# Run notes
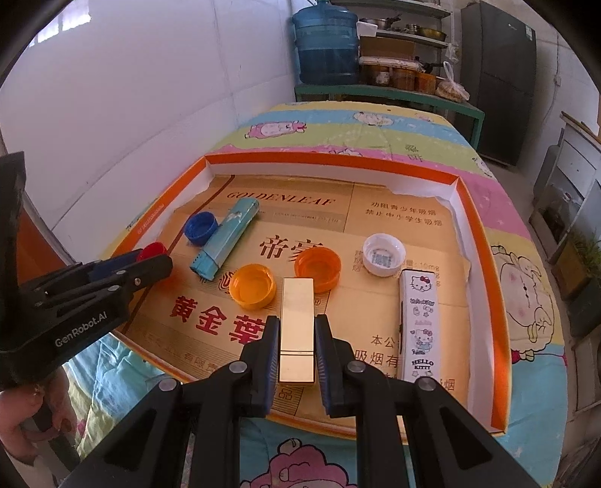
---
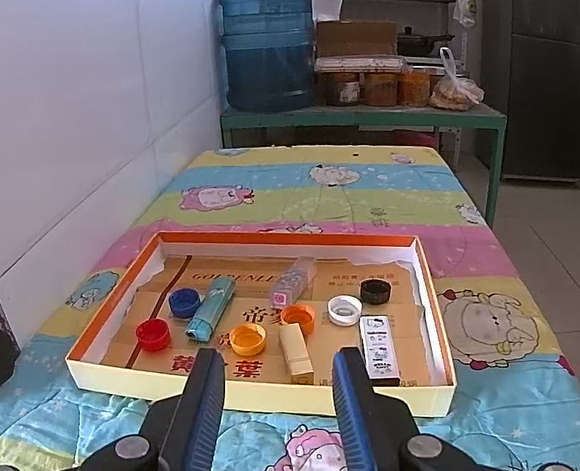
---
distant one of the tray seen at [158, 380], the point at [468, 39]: The point at [468, 39].
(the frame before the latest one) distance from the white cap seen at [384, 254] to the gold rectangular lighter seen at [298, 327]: 0.08m.
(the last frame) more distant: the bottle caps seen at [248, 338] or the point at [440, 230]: The point at [440, 230].
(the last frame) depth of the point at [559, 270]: 1.41m.
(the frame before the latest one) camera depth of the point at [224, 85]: 0.40m.
